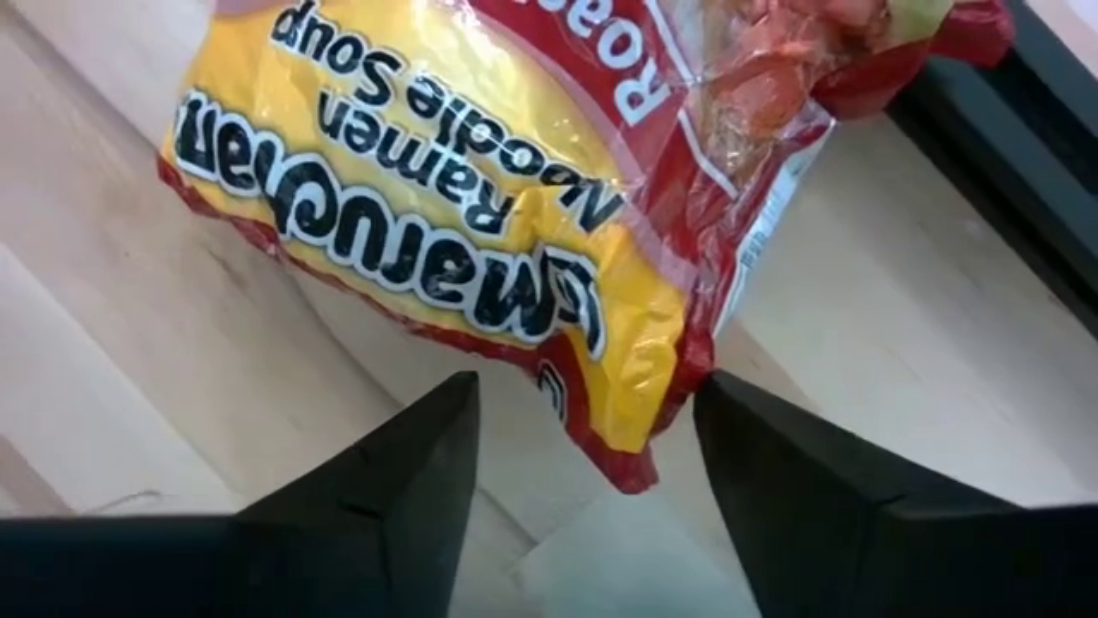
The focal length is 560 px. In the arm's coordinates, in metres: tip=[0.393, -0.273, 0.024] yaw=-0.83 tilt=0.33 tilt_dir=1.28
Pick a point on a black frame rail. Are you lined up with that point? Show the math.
Black frame rail: pixel (1014, 103)
Spot straight below the gripper: (600, 403)
Offset right in the picture ≈ 0.074 m
Offset up in the picture ≈ 0.056 m
Picture right, in the arm's axes = (cos(yaw), sin(yaw)) = (cos(-0.83), sin(-0.83)) = (0.675, -0.738)
Picture up, in the arm's axes = (-sin(yaw), cos(yaw)) = (0.738, 0.675)
Move = offset right × picture right + offset up × picture up = 0.074 × (0.675, -0.738) + 0.056 × (0.738, 0.675) = (0.091, -0.017) m
New position = tip + move = (0.393, -0.273) + (0.091, -0.017) = (0.484, -0.290) m
Distance to move = √(0.091² + (-0.017)²) = 0.093 m
Lined up (within 0.02 m)? 0.093 ≥ 0.02, so no
